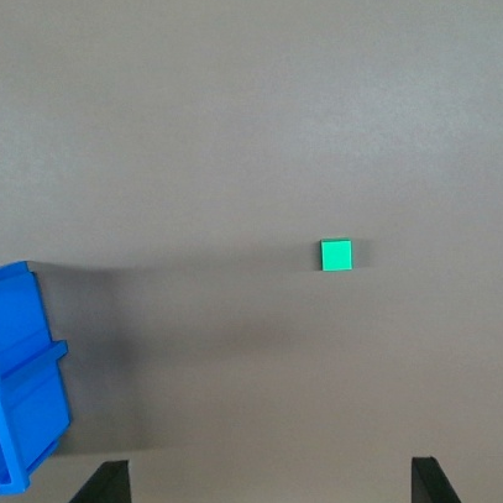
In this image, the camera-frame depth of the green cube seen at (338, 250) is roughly 58.7 centimeters.
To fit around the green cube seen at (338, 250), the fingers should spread 3.6 centimeters.
